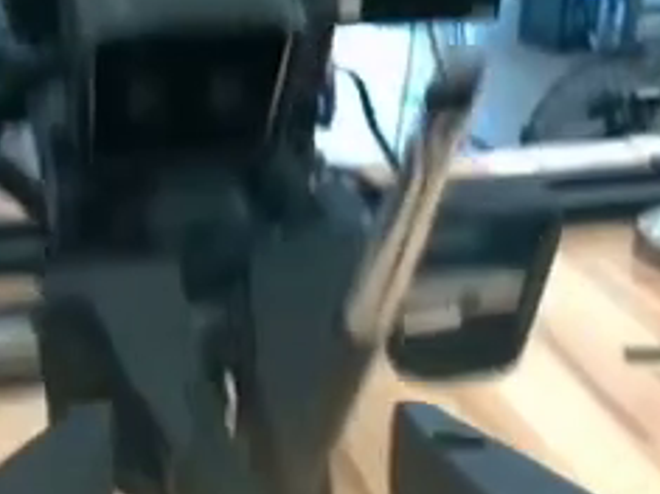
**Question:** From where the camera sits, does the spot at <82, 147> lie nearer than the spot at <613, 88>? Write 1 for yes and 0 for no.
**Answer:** 1

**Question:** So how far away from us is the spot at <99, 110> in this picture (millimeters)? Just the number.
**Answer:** 192

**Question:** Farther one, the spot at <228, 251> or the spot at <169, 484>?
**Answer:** spot at <228, 251>

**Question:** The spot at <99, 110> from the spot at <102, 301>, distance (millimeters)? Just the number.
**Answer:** 45

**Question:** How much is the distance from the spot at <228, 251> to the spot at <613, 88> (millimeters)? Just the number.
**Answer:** 3034

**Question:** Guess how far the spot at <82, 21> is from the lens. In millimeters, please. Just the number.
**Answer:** 179

